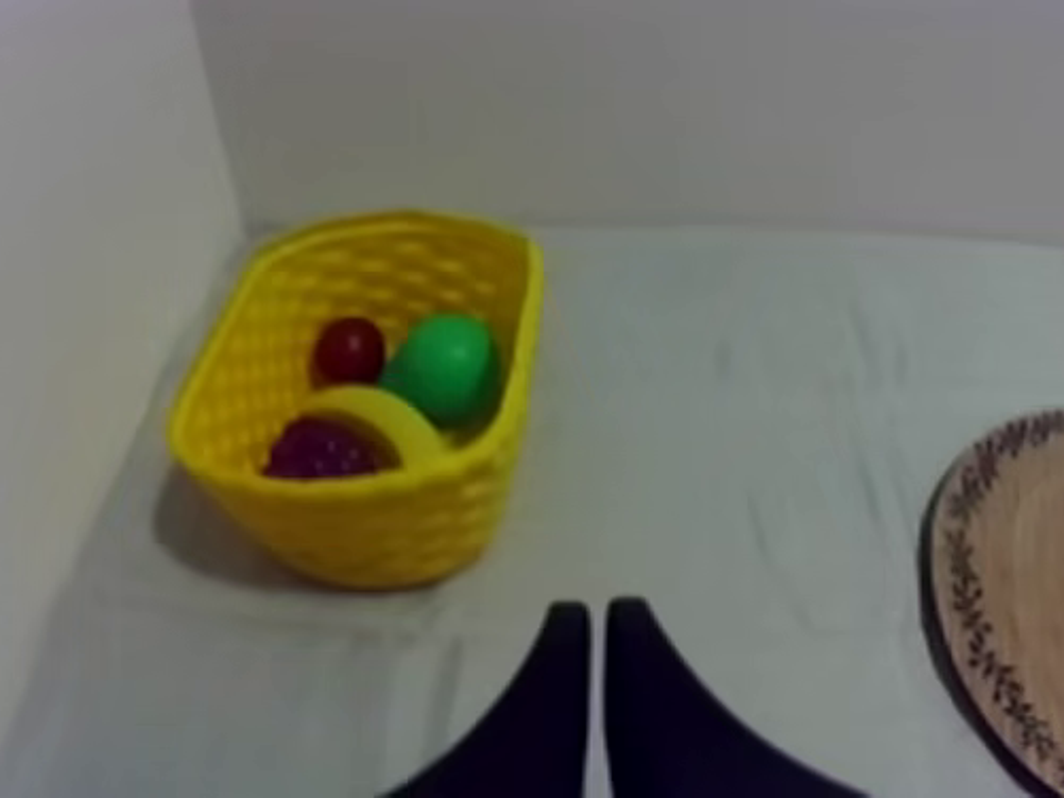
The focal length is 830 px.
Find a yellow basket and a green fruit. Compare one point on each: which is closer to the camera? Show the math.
Yellow basket: pixel (387, 531), depth ≈ 36.7 cm
Green fruit: pixel (440, 372), depth ≈ 46.5 cm
Depths: 36.7 < 46.5
Closer to the camera: yellow basket
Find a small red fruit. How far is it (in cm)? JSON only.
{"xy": [347, 361], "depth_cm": 50.3}
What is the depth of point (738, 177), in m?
0.63
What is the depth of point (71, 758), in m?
0.34
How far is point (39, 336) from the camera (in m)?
0.40
